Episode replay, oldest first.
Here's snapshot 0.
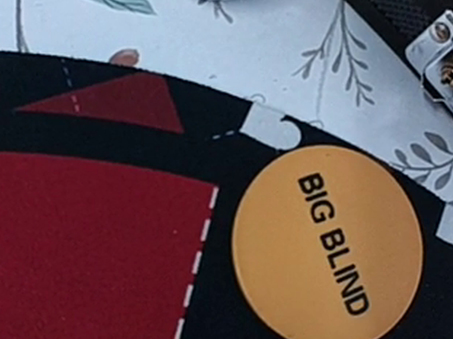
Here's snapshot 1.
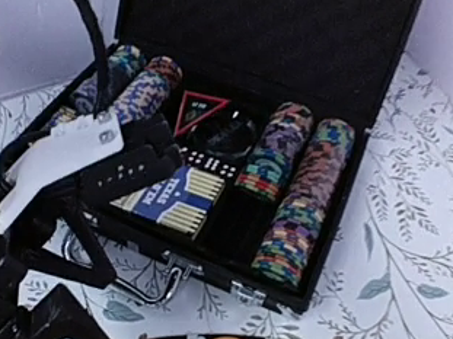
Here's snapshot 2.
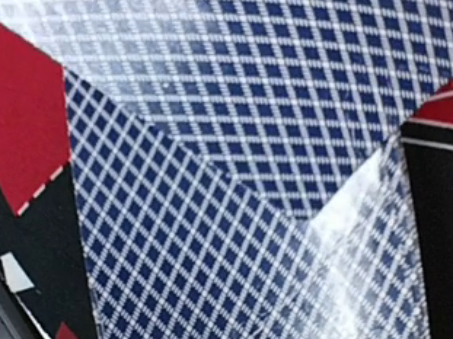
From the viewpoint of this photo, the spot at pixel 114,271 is 0.093 meters away.
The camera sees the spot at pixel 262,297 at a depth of 0.091 meters.
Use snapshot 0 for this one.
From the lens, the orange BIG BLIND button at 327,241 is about 0.111 meters away.
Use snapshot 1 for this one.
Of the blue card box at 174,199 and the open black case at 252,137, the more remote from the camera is the open black case.
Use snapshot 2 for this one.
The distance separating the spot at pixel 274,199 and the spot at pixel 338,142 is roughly 0.016 meters.
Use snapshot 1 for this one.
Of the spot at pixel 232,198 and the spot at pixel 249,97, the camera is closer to the spot at pixel 232,198.
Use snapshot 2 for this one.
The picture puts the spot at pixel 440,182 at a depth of 0.108 meters.
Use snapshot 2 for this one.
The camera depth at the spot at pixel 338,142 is 0.086 meters.
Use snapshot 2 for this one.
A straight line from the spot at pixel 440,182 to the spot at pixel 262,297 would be 0.051 meters long.
